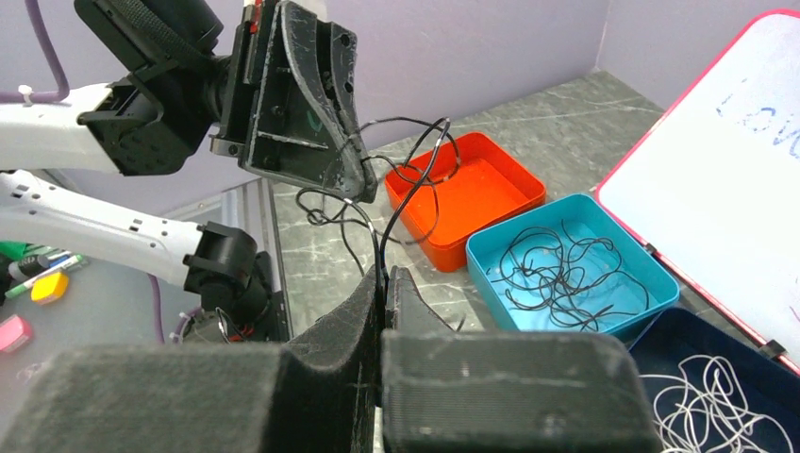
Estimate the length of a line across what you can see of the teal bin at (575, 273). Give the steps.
True size ≈ 19.5 cm
Edge pixels: (491, 311), (645, 249)
Size in the image = √((645 − 491)² + (311 − 249)²) = 166 px
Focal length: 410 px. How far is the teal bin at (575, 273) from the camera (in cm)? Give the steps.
Depth = focal length × true size ÷ size in the image = 410 × 19.5 ÷ 166 = 48.2 cm
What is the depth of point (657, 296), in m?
0.48
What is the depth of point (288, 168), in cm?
24.4
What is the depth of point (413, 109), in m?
0.78
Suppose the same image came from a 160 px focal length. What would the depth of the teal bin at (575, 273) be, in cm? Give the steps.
Depth = focal length × true size ÷ size in the image = 160 × 19.5 ÷ 166 = 18.8 cm
